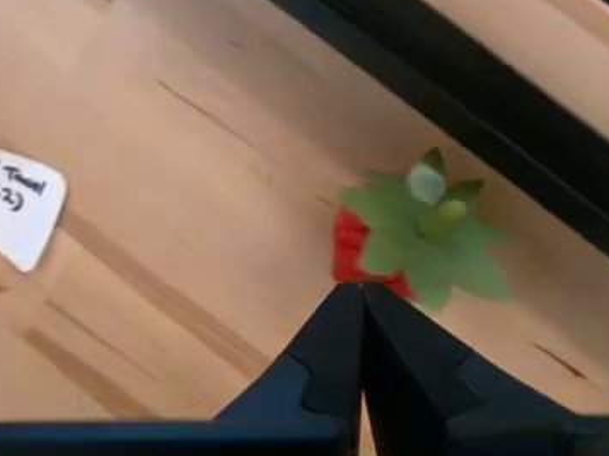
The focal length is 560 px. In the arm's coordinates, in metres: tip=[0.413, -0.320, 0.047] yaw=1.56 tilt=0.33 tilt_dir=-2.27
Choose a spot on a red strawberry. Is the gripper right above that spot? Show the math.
Red strawberry: at (413, 234)
Spot straight below the gripper: (392, 257)
Error right in the picture ≈ 0.005 m
Error up in the picture ≈ 0.006 m
Picture right, in the arm's axes = (cos(yaw), sin(yaw)) = (cos(1.56), sin(1.56)) = (0.011, 1.000)
Picture up, in the arm's axes = (-sin(yaw), cos(yaw)) = (-1.000, 0.011)
Move = error right × picture right + error up × picture up = 0.005 × (0.011, 1.000) + 0.006 × (-1.000, 0.011) = (-0.006, 0.005) m
Target = tip + move = (0.413, -0.320) + (-0.006, 0.005) = (0.407, -0.315) m
Distance to move = √((-0.006)² + 0.005²) = 0.008 m
Lined up (within 0.02 m)? 0.008 < 0.02, so yes
